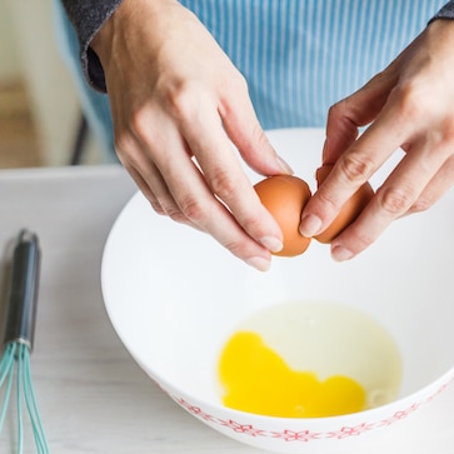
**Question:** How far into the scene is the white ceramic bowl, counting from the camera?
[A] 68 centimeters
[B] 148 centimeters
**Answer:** [A]

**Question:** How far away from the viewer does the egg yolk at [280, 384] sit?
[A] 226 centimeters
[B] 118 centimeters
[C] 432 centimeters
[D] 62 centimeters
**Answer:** [D]

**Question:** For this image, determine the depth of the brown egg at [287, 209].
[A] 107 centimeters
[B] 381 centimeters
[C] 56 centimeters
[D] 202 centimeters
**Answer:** [C]

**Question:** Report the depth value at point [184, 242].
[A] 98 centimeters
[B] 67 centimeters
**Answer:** [B]

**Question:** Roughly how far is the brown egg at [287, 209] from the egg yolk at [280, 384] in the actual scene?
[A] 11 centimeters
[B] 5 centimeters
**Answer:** [A]

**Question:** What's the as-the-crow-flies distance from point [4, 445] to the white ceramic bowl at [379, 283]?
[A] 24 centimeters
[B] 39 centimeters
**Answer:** [A]

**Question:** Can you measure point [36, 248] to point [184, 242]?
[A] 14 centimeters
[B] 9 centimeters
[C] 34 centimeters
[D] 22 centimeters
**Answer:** [B]

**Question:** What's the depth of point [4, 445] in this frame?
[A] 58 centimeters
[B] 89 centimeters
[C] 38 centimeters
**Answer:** [A]

